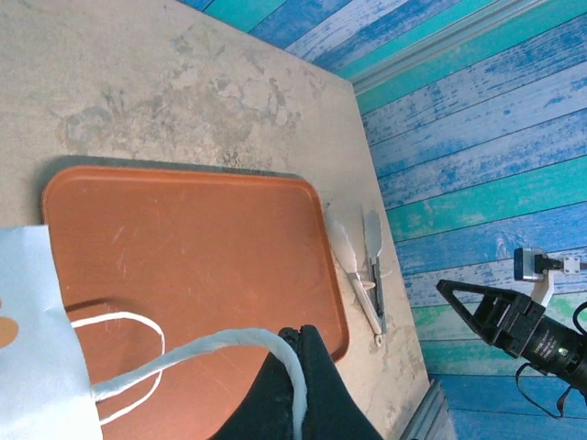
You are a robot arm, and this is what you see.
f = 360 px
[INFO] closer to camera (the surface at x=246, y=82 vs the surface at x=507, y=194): The surface at x=246, y=82
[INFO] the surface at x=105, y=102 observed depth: 13.1 in
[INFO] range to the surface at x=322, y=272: 21.4 in
